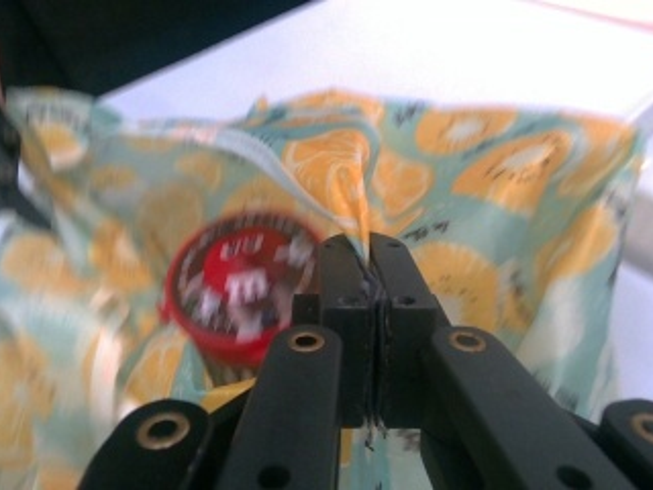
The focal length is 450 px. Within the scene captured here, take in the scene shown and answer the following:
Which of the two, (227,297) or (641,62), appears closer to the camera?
(227,297)

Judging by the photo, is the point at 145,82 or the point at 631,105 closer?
the point at 631,105

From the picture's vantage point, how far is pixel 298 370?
0.210 feet

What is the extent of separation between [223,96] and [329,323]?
36.1 cm

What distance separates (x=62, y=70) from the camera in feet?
3.304

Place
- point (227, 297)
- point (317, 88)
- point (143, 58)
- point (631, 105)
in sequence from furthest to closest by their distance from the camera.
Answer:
point (143, 58) → point (317, 88) → point (631, 105) → point (227, 297)

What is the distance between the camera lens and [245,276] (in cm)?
16.3

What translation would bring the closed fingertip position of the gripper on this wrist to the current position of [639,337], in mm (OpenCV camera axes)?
(141, 38, 98)

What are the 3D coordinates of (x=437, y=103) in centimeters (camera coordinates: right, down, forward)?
(8.7, -11.2, 34.9)

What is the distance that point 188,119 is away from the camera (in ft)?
1.238

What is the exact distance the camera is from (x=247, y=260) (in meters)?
0.166

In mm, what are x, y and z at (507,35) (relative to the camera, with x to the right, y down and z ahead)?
(165, -192, 405)

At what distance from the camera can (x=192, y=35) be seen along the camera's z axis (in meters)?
1.089

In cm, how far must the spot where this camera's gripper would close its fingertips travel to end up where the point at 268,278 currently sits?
5.6

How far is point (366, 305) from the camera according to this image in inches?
3.14

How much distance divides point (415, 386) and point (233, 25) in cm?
121.4

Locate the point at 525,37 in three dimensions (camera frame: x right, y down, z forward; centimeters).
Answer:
(17.9, -18.6, 39.8)

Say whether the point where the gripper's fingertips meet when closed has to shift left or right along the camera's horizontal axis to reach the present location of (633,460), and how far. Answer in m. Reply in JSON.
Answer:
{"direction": "right", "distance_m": 0.029}

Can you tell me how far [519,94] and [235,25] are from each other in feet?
3.173

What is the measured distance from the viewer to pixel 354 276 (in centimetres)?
9.0

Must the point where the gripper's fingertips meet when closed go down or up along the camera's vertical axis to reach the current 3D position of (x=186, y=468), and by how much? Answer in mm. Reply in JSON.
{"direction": "down", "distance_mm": 19}

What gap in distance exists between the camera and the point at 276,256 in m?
0.164

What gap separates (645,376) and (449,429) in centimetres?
18.5

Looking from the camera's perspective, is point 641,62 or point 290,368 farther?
point 641,62

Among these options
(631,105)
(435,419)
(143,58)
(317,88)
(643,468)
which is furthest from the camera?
(143,58)

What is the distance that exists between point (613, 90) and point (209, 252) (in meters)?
0.330

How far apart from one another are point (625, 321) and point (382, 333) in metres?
0.193
